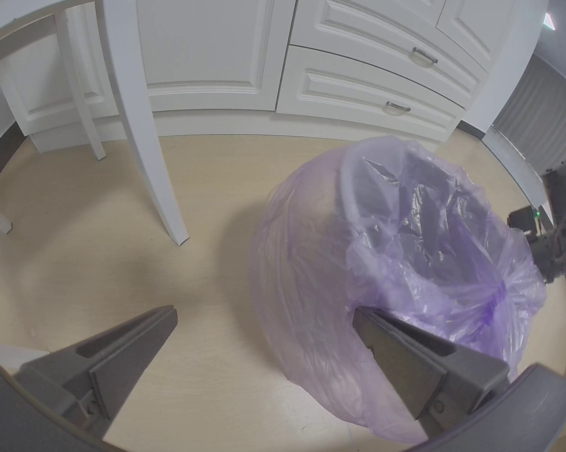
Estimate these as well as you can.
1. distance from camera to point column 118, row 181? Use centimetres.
About 36.0 cm from the camera.
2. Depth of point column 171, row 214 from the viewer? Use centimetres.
Somewhere near 25.3 cm.
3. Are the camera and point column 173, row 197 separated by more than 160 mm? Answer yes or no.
yes
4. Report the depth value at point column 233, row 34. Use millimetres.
The depth is 295 mm.
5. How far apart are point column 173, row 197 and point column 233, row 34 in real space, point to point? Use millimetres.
It's about 374 mm.
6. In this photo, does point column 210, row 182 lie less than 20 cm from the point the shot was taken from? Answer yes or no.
no
